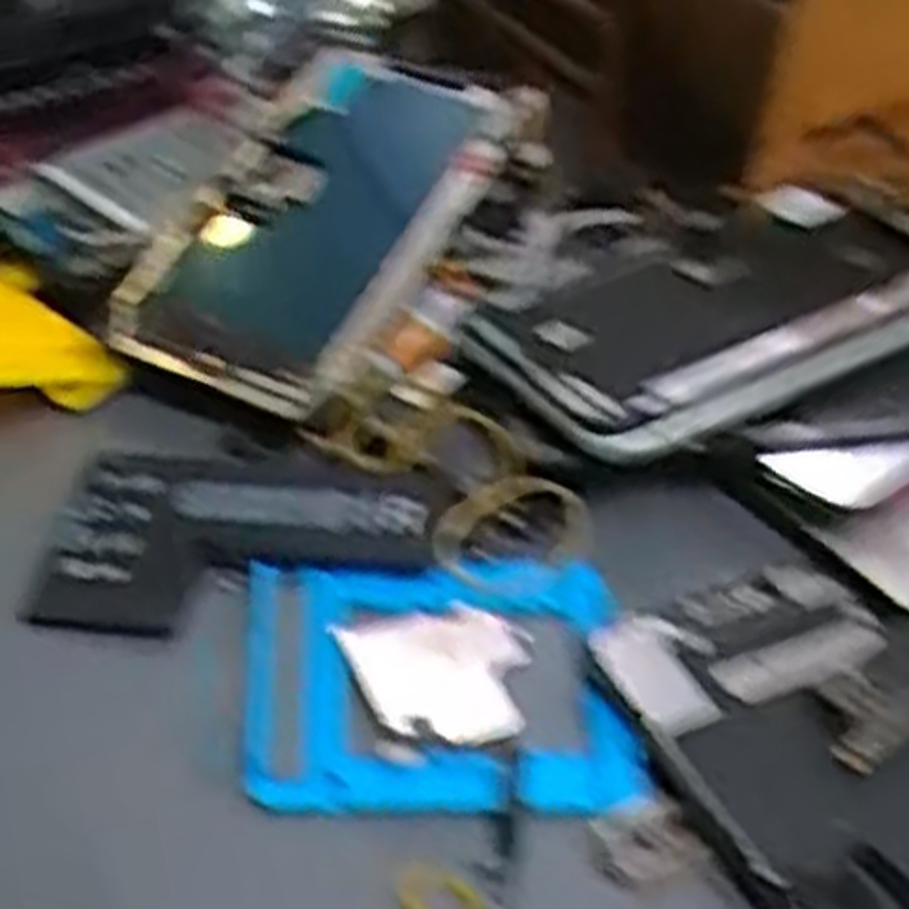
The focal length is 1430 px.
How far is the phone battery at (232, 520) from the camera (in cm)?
35.2
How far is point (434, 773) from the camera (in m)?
0.312
